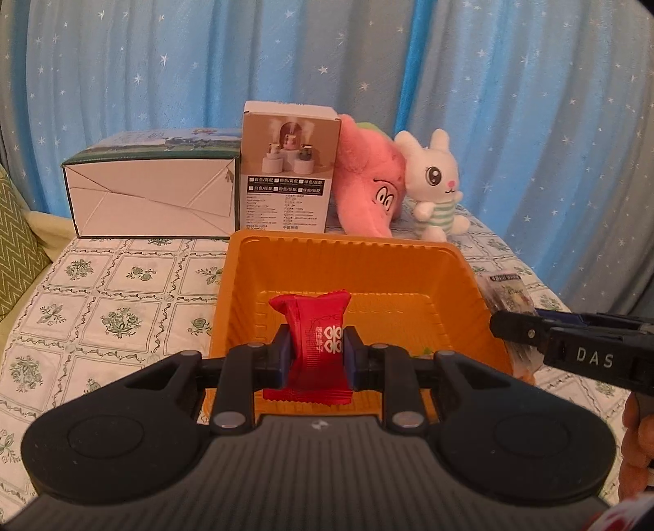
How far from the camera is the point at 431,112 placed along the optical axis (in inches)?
22.73

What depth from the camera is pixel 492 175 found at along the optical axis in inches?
27.85

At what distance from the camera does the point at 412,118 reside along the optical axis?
1.944ft

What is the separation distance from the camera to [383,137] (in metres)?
0.466

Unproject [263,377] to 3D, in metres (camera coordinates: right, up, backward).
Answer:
(-0.019, -0.039, -0.094)

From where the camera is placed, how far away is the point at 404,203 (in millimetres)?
605

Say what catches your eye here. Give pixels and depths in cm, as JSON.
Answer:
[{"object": "red snack packet", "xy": [319, 345], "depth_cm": 13.7}, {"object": "orange tray", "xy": [348, 261], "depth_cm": 34.7}, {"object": "tall printed box", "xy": [288, 172], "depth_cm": 41.9}, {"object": "long white box", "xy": [151, 200], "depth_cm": 37.9}]

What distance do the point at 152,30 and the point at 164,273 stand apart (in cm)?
62.8

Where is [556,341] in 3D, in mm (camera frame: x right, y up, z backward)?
(128, -45, -124)

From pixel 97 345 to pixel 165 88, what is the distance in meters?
0.638

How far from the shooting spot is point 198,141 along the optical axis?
415 mm

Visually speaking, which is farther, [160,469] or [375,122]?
[375,122]

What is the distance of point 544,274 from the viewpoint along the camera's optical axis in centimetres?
88.6

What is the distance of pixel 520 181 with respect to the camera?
2.301ft

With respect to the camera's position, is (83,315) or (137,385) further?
(83,315)

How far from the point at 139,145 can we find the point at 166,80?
346 millimetres

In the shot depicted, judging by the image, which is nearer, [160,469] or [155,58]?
[160,469]

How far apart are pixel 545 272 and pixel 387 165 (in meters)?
0.848
